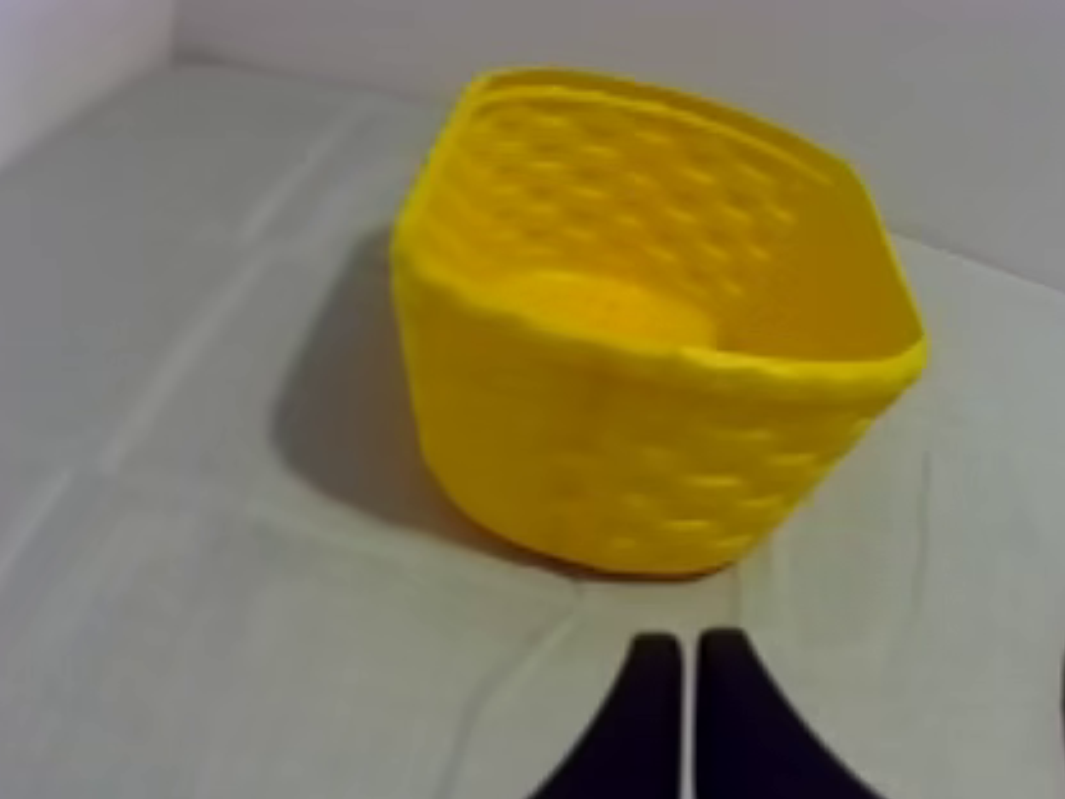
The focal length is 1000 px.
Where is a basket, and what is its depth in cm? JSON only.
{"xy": [546, 272], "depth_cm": 52.1}
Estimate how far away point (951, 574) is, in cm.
44.8
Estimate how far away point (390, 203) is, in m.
0.582
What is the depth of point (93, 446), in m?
0.373
